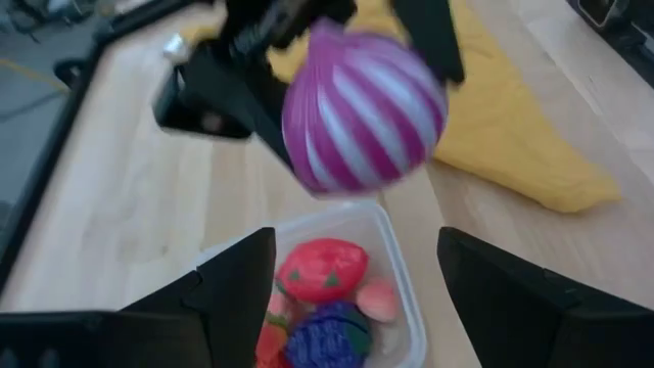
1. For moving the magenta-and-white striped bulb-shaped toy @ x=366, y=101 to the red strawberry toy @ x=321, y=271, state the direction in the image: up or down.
down
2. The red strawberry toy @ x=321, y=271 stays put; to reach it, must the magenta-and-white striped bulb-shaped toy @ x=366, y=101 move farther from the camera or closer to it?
farther
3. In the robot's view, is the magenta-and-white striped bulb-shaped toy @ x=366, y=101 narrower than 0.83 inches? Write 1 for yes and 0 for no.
0
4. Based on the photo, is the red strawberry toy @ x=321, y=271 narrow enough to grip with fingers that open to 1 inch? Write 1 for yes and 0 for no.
0
